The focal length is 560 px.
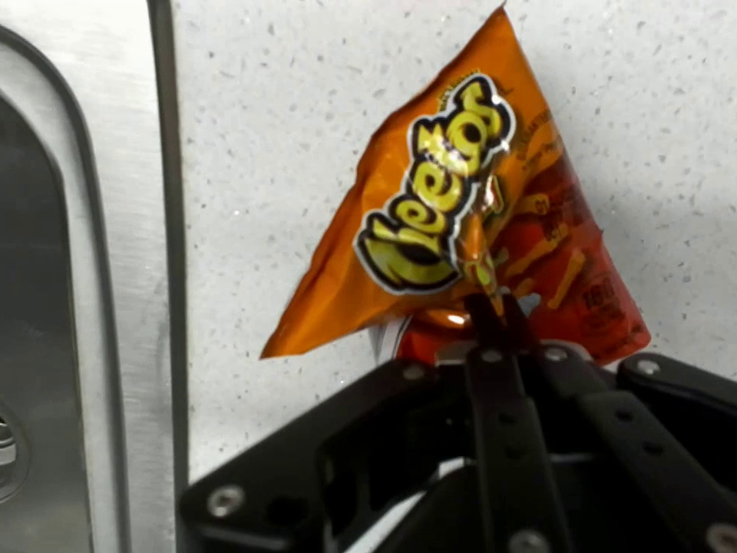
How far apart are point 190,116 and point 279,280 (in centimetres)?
7.2

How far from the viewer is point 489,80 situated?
13.9 centimetres

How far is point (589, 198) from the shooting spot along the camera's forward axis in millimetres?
215

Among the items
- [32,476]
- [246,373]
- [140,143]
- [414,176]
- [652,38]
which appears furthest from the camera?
[32,476]

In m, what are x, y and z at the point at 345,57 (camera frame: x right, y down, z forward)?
(-0.008, -0.080, 0.203)

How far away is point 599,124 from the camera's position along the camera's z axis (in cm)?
20.5

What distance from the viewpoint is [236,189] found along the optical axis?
22.3 centimetres

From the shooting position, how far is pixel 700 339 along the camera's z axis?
23.2 centimetres

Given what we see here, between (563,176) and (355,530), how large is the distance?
0.10 meters

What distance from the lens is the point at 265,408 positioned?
257 mm

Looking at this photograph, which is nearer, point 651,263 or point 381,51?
point 381,51

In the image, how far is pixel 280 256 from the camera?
0.759 feet

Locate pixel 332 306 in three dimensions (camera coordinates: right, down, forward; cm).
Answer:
(-1.0, 0.8, 15.1)

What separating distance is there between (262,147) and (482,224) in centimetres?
10.8

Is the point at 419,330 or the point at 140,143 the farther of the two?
the point at 140,143

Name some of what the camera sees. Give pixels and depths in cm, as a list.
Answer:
- double-basin stainless steel sink (135, 322): 24.3 cm

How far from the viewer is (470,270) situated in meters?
0.14

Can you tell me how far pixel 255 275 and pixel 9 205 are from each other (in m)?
0.13
